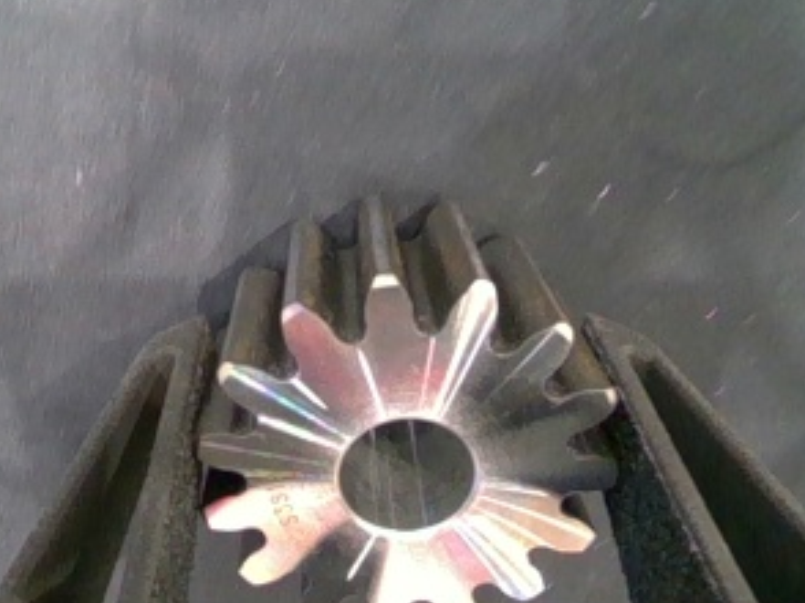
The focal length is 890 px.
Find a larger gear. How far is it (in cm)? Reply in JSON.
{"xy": [412, 456], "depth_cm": 10.6}
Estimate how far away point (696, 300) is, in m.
0.128
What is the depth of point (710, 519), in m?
0.085
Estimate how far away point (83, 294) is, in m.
0.130
